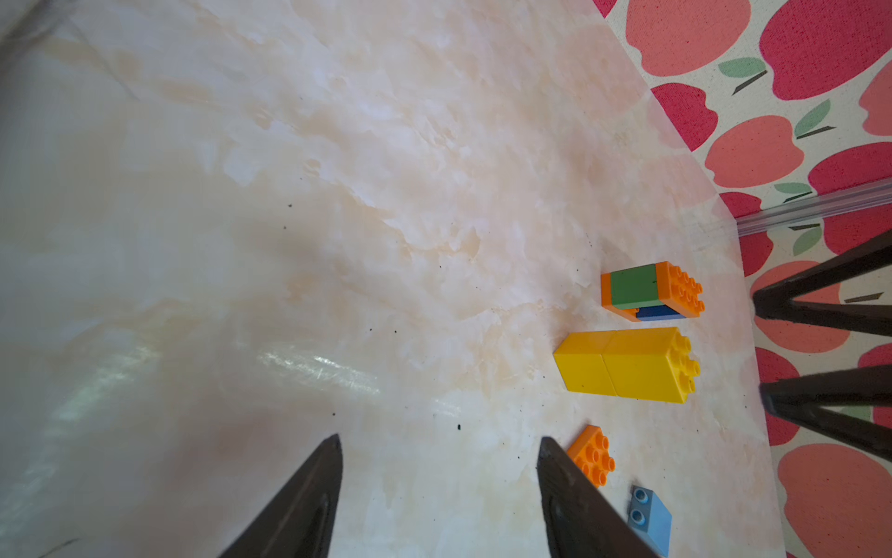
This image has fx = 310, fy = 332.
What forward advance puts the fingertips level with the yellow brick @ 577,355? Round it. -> About 11 cm.
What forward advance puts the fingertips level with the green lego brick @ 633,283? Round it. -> About 19 cm.
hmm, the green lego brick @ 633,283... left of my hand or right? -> Right.
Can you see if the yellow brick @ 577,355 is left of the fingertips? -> No.
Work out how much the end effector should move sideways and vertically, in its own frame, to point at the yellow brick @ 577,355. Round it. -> 10 cm right, 6 cm down.
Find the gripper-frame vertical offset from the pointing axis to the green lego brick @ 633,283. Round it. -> 5 cm down.
